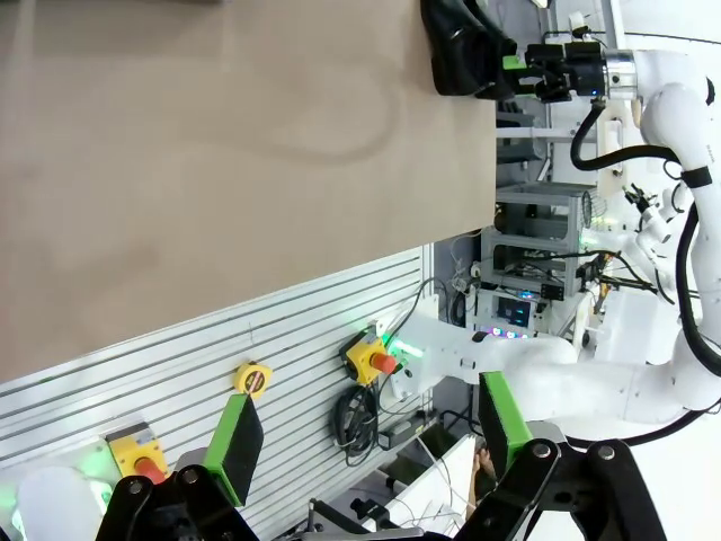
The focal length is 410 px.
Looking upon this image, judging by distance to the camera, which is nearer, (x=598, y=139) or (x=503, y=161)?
(x=598, y=139)

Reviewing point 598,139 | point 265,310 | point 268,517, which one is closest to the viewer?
point 265,310

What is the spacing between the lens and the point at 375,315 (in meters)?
0.895

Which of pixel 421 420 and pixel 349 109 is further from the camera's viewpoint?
pixel 421 420

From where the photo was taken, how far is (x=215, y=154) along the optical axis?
427 millimetres

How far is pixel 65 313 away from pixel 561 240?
2.570 metres

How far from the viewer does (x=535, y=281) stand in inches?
101.78

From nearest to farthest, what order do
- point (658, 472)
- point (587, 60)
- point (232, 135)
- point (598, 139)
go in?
point (232, 135) → point (587, 60) → point (598, 139) → point (658, 472)

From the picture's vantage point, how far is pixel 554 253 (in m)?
2.518

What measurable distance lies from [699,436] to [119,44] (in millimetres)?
3494

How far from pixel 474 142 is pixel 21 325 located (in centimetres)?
84.9

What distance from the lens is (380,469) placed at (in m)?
1.037

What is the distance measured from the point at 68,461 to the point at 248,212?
45.4cm

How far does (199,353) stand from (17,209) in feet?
1.239

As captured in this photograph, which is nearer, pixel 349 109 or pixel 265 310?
pixel 349 109

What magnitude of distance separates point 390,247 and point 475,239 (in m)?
2.315

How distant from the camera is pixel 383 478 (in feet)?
3.400

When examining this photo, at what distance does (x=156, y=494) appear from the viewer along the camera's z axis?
9.1cm

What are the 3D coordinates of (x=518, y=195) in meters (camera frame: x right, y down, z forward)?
(0.998, -0.519, 2.451)

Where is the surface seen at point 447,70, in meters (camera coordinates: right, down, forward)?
(0.154, -0.370, 0.661)

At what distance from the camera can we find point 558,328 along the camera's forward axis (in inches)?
98.60

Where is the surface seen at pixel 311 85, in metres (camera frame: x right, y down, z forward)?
(-0.067, -0.255, 0.502)

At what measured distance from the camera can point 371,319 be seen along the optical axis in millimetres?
889
